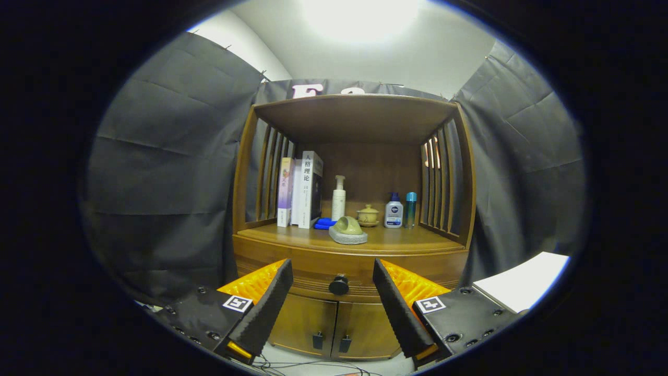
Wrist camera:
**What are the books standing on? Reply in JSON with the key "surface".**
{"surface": "wooden cabinet shelf"}

**What's the difference between how far the lidded teacup at pixel (368, 215) is and how far the countertop at pixel (397, 241) is from the camera in millimetres?**
191 millimeters

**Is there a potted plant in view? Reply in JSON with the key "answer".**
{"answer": "no"}

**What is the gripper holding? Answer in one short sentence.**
The gripper isn't holding anything.

